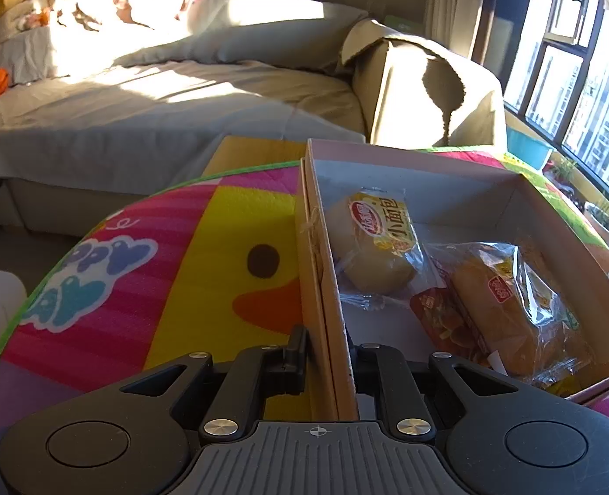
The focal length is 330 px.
So how far away from us is the sunlit sofa at <184, 109> in this picture (mm)? Leave out the unit. 640
Which is the closer of the two, the larger wrapped bread at <512, 315> or the small red packet at <440, 318>? larger wrapped bread
How far would I have to move to get from the colourful play mat at <162, 270> to the sunlit sofa at <184, 109> in a straight line (mm)? Leave out the unit. 577
How far is the small red packet at <440, 318> away from the pink box at <416, 169> (mm)? Leave out the unit. 114
